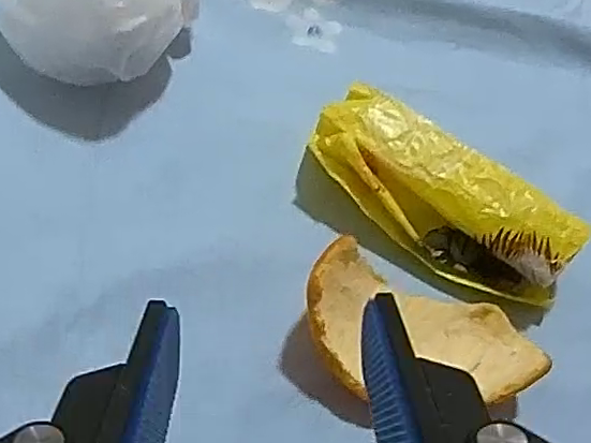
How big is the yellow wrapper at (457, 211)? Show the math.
Real size ≈ 8.7 cm
Edge pixels: (318, 123), (556, 274)
Size in the image = √((556 - 318)² + (274 - 123)²) = 282 px
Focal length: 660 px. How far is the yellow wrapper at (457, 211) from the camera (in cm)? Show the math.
Depth = focal length · real size / size in the image = 660 · 8.7 / 282 = 20.4 cm
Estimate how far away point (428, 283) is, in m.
0.194
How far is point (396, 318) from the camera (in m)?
0.112
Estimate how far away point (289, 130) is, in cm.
22.1
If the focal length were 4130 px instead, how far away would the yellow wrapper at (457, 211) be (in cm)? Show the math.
Depth = focal length · real size / size in the image = 4130 · 8.7 / 282 = 127.4 cm
